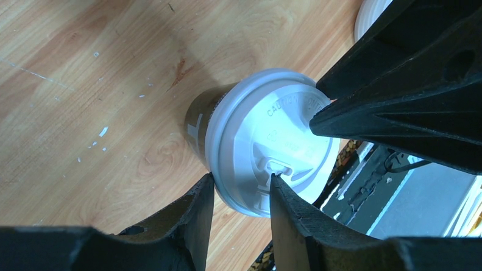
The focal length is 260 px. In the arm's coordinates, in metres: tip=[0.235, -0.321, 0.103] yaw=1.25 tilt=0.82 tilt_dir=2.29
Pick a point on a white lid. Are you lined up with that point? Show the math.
White lid: pixel (261, 142)
Spot straight below the gripper: (241, 179)
Gap right in the picture ≈ 0.006 m
Gap up in the picture ≈ 0.023 m
Picture right, in the arm's axes = (cos(yaw), sin(yaw)) = (cos(1.25), sin(1.25)) = (0.315, 0.949)
Picture up, in the arm's axes = (-sin(yaw), cos(yaw)) = (-0.949, 0.315)
Move = gap right × picture right + gap up × picture up = 0.006 × (0.315, 0.949) + 0.023 × (-0.949, 0.315) = (-0.020, 0.013) m
Goal = tip + move = (0.235, -0.321) + (-0.020, 0.013) = (0.215, -0.308) m
Length of the move = √((-0.020)² + 0.013²) = 0.024 m
Lined up (within 0.02 m)? 0.024 ≥ 0.02, so no
